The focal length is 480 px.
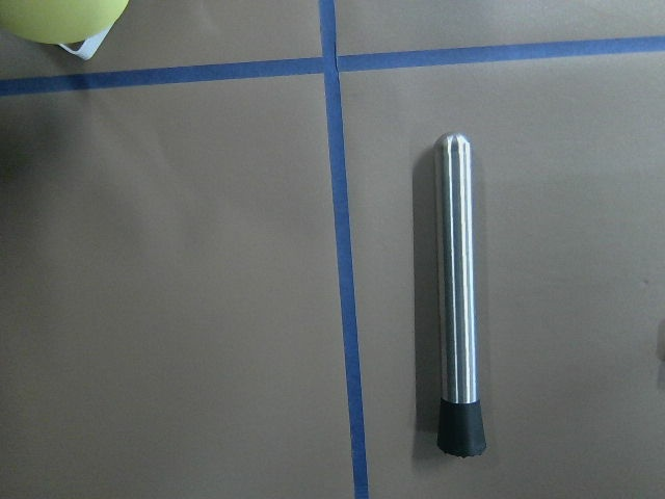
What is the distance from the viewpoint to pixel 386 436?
1.115ft

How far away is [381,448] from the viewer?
0.341 metres

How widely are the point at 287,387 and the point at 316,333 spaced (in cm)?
4.3

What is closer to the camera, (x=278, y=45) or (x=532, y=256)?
(x=278, y=45)

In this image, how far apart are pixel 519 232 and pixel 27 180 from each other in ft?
1.068

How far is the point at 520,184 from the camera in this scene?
12.75 inches

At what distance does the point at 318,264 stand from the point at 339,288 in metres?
0.022

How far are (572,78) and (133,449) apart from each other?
38.8cm

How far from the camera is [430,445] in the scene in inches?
13.46

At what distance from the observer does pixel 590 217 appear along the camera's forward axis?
12.91 inches

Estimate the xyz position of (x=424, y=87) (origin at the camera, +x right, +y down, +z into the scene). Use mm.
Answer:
(59, -107, 315)

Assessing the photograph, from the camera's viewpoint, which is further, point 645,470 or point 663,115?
point 645,470

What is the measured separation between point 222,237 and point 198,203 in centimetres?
2.7

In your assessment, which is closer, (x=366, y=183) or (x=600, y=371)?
(x=366, y=183)

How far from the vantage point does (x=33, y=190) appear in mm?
312

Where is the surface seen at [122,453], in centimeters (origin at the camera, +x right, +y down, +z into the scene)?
(-14.6, 14.0, 33.4)

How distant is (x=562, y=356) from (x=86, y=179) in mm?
343

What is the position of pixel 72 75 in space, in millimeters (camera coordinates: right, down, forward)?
(-165, -112, 306)

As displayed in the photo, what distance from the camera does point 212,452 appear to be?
1.104 ft

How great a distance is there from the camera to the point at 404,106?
12.42 inches

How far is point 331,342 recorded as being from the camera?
1.086 feet
